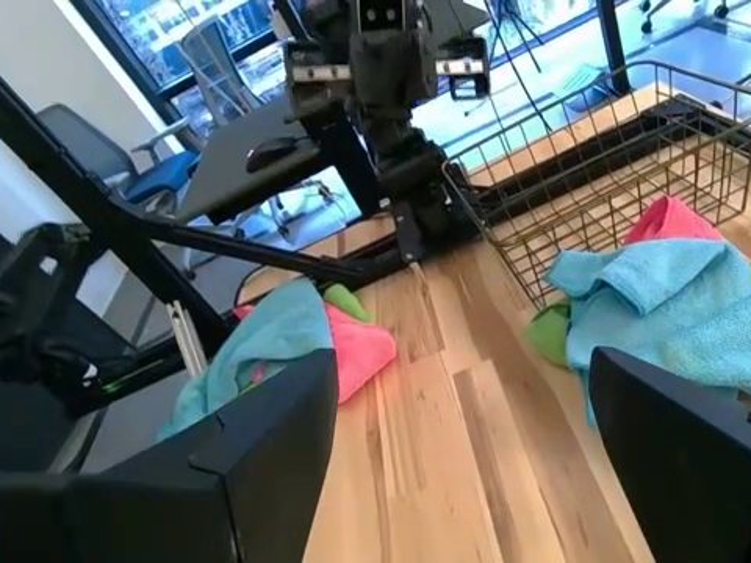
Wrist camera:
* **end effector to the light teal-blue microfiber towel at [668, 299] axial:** 257 mm.
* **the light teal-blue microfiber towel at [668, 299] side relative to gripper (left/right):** Right.
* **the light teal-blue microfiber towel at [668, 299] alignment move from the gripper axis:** Right 175 mm; down 91 mm.
